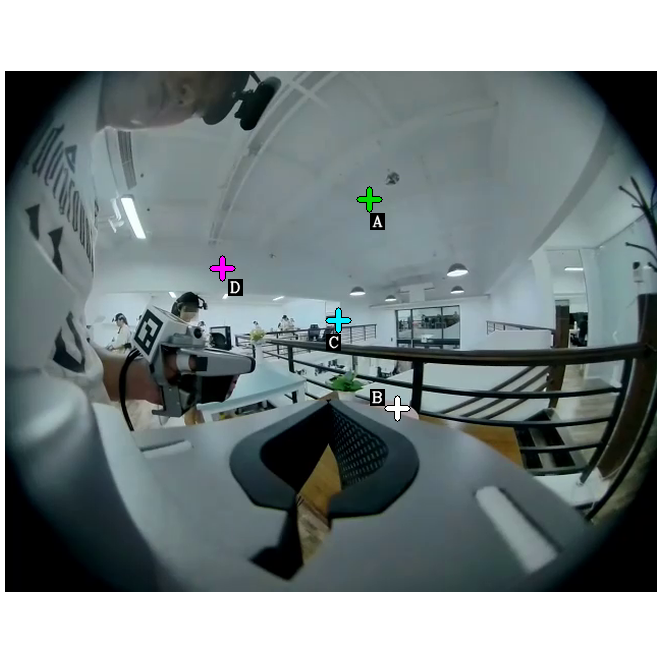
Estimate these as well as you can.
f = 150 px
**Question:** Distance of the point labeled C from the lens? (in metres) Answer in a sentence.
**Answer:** The camera sees the point labeled C at a depth of 6.81 m.

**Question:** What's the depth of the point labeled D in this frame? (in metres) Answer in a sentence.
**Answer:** In camera coordinates, the point labeled D has a depth of 3.61 m.

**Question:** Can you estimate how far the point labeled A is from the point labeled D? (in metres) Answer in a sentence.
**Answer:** Measured point to point, the point labeled D and the point labeled A are 4.03 m apart.

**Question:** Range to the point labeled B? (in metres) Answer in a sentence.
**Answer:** Along the camera's viewing axis, the point labeled B is 0.65 m out.

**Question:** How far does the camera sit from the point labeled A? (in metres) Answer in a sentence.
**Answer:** The point labeled A sits 2.43 m from the camera.

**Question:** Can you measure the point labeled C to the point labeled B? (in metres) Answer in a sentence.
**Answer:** The estimated distance from the point labeled B to the point labeled C is 6.19 m.

